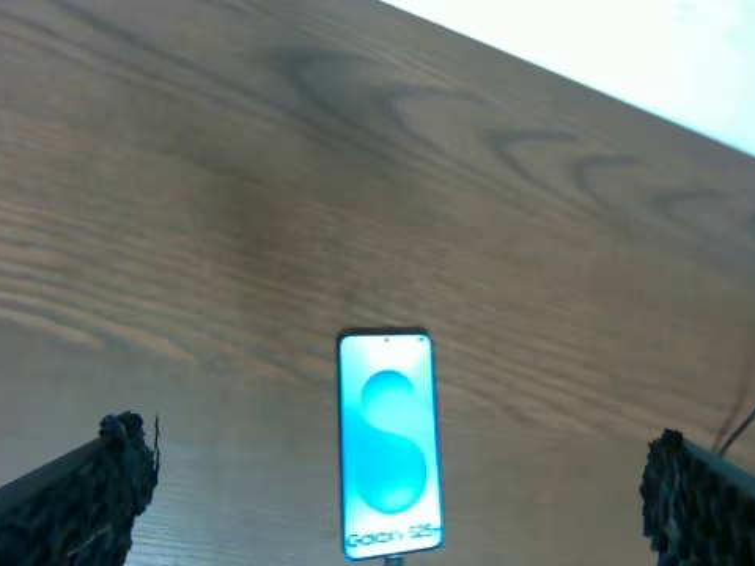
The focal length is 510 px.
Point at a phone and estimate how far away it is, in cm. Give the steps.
Pixel: (389, 434)
Edge pixels: (339, 444), (437, 441)
Apparent span = √((437 − 339)² + (444 − 441)²) = 98 px
Real span ≈ 7.3 cm
Depth = focal length × real span / apparent span = 510 × 7.3 / 98 = 38.0 cm
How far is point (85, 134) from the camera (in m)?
0.358
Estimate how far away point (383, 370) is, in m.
0.384
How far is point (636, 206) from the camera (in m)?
0.515
